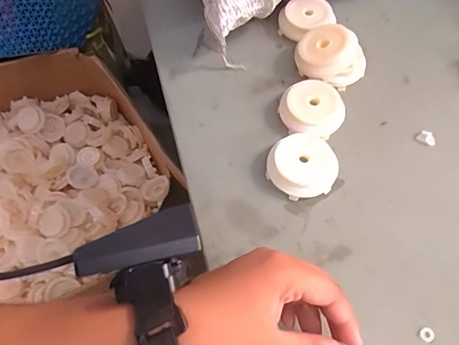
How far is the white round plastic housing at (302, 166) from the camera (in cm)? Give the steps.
Edge pixels: (266, 166), (338, 166)
Physical size ≈ 6.2 cm
Size in pixels = 338 - 266 = 72 px
Focal length ≈ 400 px
Depth = focal length × physical size / size in pixels = 400 × 6.2 / 72 = 34.4 cm
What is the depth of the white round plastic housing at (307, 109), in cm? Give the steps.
Edge pixels: (277, 109), (345, 109)
Physical size ≈ 6.2 cm
Size in pixels = 345 - 277 = 68 px
Depth = focal length × physical size / size in pixels = 400 × 6.2 / 68 = 36.5 cm
